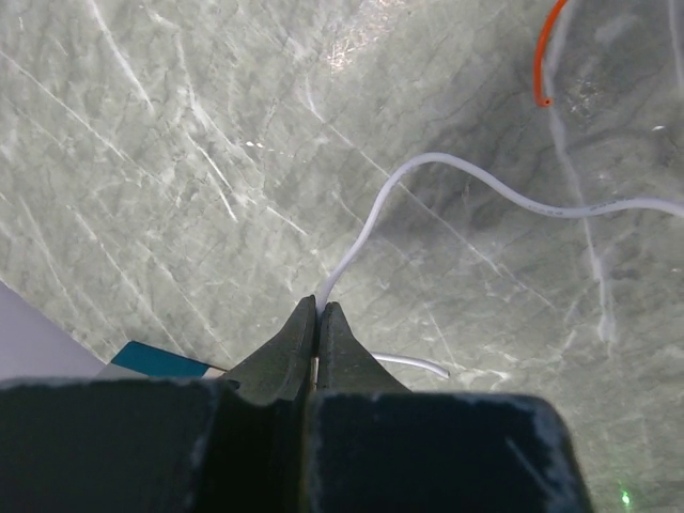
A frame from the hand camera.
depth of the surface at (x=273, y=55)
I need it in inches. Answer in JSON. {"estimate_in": 5.5}
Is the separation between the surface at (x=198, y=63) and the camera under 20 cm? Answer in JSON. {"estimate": true}
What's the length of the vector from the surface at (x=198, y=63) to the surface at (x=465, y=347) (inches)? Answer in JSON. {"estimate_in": 6.3}
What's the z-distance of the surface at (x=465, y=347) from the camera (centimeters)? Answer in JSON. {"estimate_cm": 18.8}
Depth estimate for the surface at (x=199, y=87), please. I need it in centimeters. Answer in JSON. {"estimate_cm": 15.6}
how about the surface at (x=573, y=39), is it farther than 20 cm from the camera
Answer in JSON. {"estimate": false}
